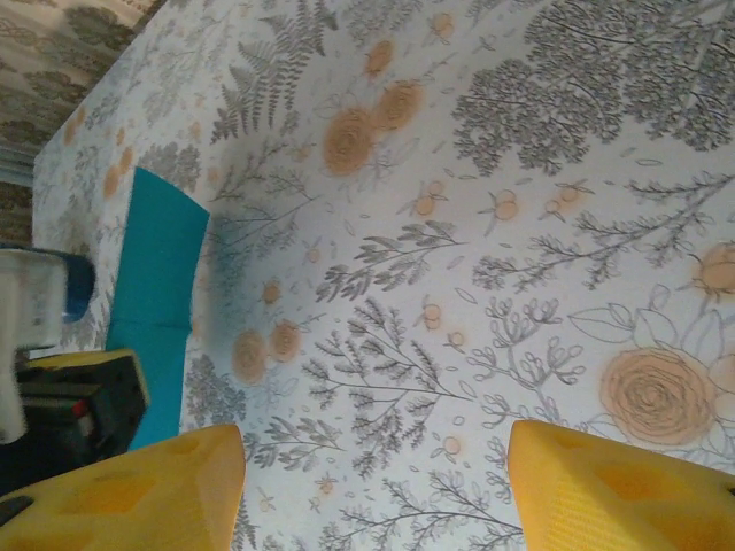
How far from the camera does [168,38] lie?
46.5 centimetres

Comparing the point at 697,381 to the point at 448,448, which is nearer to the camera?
the point at 697,381

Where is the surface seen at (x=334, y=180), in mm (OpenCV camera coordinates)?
(-24, -63, 298)

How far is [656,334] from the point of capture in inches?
7.11

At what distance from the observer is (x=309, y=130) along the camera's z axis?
1.042 feet

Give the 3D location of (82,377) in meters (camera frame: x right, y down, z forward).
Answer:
(-0.142, 0.050, 0.219)

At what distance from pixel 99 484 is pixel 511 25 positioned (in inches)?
10.10

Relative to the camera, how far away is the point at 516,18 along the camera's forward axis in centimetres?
23.0

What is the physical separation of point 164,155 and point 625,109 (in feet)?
1.335

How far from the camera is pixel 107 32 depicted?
529 mm

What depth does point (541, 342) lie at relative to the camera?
0.208 metres

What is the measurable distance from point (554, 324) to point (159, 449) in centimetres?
17.6

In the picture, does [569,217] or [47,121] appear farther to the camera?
[47,121]

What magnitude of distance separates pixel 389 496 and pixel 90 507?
0.692 feet

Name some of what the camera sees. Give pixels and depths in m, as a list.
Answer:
- paper (161,282): 0.312 m

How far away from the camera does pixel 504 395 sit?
216 millimetres

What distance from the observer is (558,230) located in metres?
0.208

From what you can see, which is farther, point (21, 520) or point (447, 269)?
point (447, 269)
